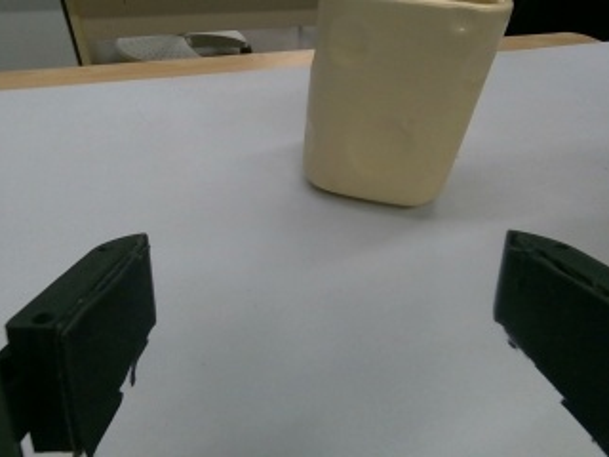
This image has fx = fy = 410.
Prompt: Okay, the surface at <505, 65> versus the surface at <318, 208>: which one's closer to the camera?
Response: The surface at <318, 208>.

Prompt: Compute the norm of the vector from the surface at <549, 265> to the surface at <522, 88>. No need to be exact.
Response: 38 centimeters.

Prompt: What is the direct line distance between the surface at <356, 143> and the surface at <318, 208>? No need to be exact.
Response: 4 centimeters.

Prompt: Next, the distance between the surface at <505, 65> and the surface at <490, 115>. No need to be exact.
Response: 13 centimeters.

